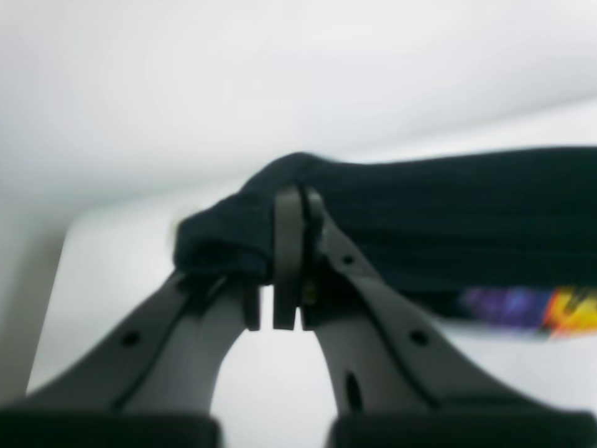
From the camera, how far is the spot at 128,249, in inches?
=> Approximately 21.2 inches
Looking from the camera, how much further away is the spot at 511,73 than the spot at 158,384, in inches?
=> Approximately 19.6 inches
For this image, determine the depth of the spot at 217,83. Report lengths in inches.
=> Approximately 19.6 inches
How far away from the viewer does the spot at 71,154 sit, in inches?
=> Approximately 20.9 inches
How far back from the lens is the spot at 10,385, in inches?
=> Approximately 19.3 inches
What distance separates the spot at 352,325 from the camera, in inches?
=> Approximately 3.1 inches
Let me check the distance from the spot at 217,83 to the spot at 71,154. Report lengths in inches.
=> Approximately 10.6 inches
